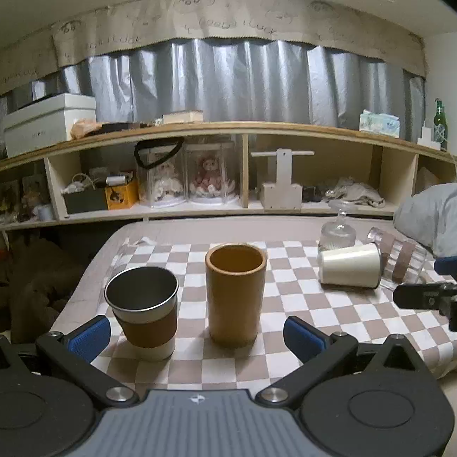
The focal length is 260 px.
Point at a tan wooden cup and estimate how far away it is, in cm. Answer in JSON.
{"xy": [235, 294], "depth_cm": 28.6}
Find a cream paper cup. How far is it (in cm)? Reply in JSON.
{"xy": [349, 265], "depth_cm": 38.3}
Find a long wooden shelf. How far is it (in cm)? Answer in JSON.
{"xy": [233, 169], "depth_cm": 86.9}
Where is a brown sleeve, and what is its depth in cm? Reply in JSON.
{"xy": [150, 333], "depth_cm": 28.2}
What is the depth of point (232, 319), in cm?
30.6
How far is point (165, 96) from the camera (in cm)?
96.9
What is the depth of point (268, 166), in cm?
94.8
